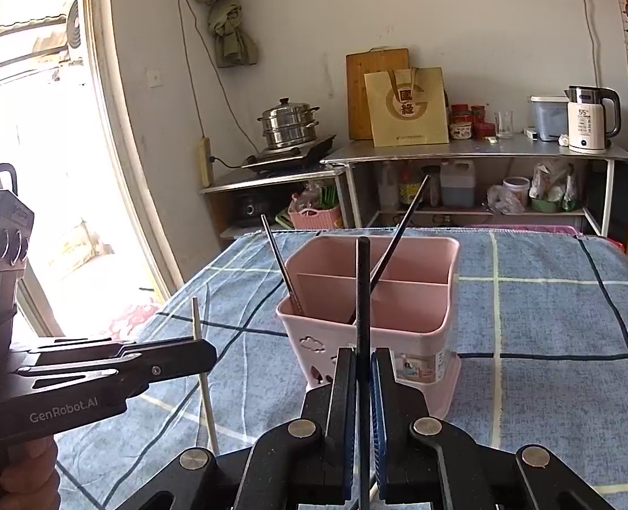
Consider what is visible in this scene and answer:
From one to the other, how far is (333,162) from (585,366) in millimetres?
1182

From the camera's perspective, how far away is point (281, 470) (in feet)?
0.208

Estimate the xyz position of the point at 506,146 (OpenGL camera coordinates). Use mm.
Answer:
(701, 415, -1107)

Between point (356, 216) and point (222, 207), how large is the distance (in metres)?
0.705

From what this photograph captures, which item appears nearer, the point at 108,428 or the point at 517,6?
the point at 108,428

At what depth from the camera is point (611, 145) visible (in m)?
0.897

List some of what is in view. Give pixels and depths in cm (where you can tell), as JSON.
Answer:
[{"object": "black chopstick", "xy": [361, 321]}, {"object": "kettle", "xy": [591, 118], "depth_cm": 81.3}]

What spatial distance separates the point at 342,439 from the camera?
0.074 meters

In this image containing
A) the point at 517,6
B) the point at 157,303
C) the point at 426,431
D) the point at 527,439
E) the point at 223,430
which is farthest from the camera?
the point at 157,303

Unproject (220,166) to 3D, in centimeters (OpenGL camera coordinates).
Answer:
(-48.1, 45.2, -169.4)

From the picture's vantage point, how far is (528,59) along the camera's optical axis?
3.749ft

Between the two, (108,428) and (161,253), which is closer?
(108,428)

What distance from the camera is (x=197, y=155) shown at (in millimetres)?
1561

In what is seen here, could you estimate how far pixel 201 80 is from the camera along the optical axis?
1.508 metres

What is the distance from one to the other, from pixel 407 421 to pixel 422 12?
1.712m

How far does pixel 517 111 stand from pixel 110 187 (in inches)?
74.21

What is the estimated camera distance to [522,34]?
3.606 ft

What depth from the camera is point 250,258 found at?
684 millimetres
